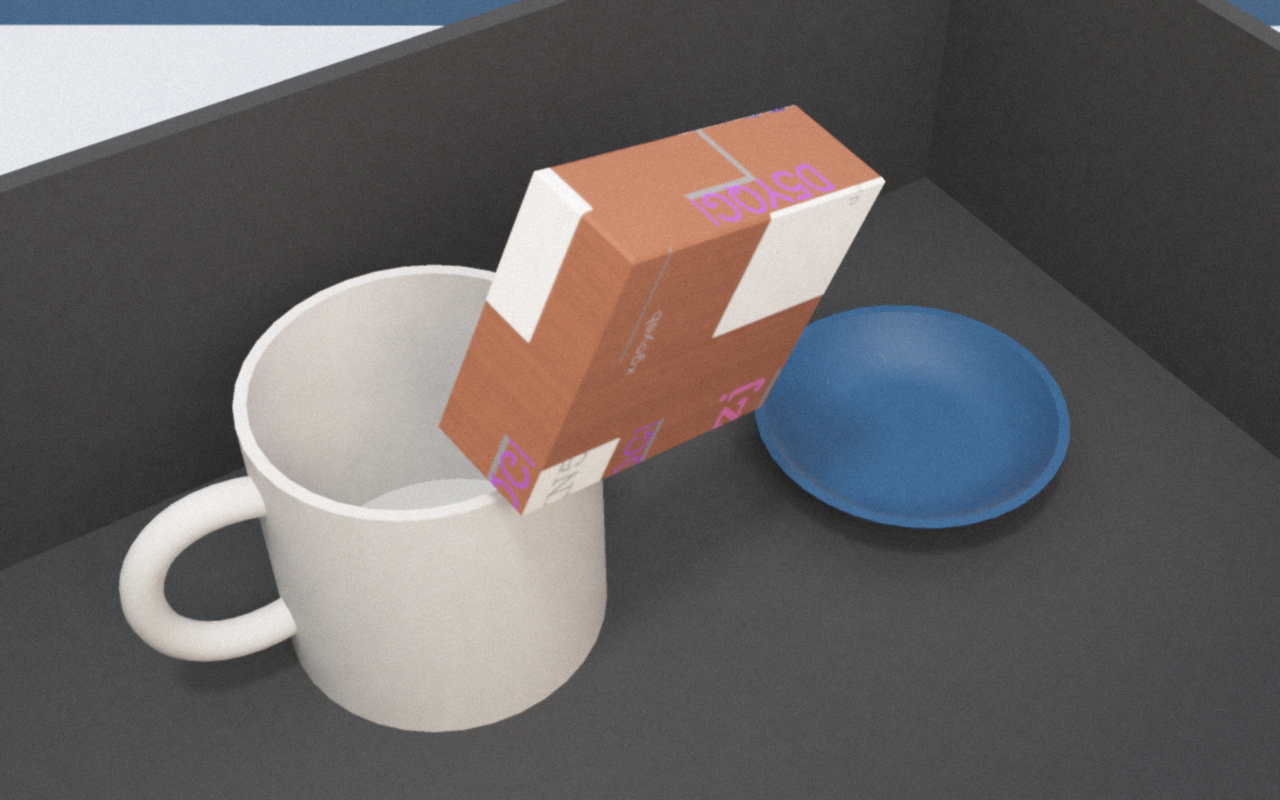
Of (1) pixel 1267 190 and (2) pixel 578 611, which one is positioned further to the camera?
(1) pixel 1267 190

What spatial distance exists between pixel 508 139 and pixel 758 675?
0.534 ft

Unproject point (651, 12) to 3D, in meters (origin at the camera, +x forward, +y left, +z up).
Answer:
(0.458, -0.003, 0.109)

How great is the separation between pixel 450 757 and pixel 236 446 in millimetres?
121

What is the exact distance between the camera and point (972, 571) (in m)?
0.449

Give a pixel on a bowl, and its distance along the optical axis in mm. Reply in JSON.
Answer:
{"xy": [915, 418], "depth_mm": 485}

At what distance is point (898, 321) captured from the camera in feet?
1.636

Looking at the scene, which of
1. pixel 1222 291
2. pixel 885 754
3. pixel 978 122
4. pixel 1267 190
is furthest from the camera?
pixel 978 122

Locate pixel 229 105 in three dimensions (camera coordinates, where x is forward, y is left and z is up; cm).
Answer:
(40.6, 10.2, 7.3)

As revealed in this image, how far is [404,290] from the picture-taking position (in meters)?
0.418

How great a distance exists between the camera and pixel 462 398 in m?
0.347

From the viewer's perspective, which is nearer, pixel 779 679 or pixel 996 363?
pixel 779 679

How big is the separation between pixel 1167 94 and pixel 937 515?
135 millimetres

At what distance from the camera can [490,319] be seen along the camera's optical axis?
0.333 metres

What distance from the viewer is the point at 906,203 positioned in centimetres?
56.4

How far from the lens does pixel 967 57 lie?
52.9 cm

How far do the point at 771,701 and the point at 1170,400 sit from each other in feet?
0.547

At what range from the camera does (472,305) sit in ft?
1.382

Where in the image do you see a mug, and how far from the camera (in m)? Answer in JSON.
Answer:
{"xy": [377, 578], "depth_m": 0.371}
